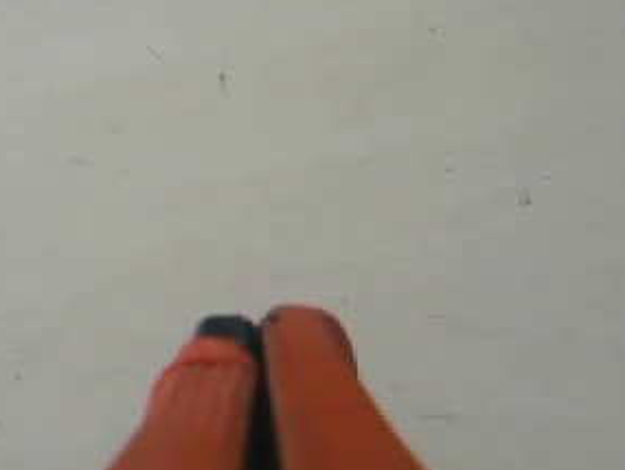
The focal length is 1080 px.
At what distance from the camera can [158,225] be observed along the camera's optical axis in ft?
1.466

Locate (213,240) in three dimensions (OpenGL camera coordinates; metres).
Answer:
(-0.039, -0.002, -0.431)

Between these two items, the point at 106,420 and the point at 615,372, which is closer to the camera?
the point at 615,372

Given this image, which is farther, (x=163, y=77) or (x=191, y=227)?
(x=163, y=77)

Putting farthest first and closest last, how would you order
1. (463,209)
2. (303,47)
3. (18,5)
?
1. (18,5)
2. (303,47)
3. (463,209)

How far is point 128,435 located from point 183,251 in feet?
0.287

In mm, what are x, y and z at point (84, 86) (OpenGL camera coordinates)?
(-118, 76, -549)

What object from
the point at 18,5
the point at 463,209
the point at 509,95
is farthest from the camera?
the point at 18,5

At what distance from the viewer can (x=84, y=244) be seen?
1.470 ft

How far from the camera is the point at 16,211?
477 mm

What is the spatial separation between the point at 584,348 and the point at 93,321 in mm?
178

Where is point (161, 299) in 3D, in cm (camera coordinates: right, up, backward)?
(-5.7, -2.4, -41.2)

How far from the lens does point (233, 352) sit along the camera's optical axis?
0.346ft

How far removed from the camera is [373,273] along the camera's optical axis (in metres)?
0.396

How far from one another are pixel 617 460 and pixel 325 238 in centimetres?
14.1

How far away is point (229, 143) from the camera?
1.575ft

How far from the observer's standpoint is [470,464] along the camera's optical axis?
327 millimetres

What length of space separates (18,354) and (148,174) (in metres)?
0.105

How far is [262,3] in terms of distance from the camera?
0.573 meters

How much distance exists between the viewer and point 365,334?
1.230 ft

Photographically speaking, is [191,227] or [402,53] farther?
[402,53]

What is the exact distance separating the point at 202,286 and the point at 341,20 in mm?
188

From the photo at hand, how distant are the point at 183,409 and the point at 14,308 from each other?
0.351 metres
